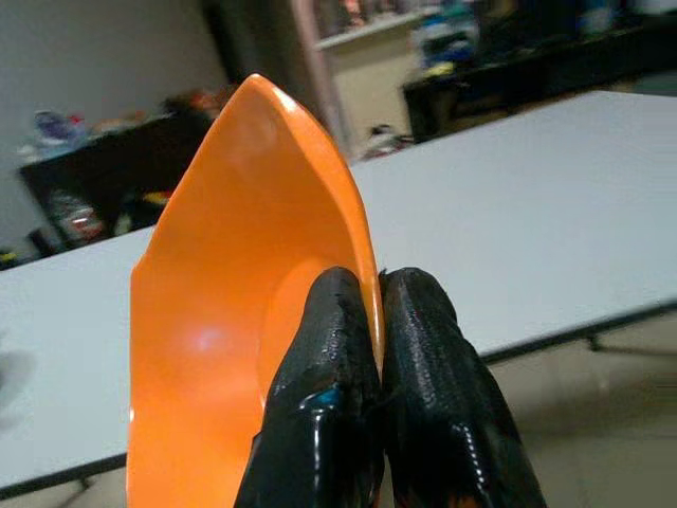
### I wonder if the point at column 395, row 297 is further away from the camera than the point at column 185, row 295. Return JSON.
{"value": false}

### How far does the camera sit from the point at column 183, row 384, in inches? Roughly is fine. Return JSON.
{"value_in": 8}

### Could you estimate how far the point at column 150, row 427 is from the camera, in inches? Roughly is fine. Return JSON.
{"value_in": 7}

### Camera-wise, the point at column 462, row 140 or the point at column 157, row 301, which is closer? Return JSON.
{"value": "point at column 157, row 301"}

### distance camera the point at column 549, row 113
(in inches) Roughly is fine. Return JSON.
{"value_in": 35}

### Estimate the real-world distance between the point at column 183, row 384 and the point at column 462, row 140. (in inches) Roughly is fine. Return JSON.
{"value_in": 32}

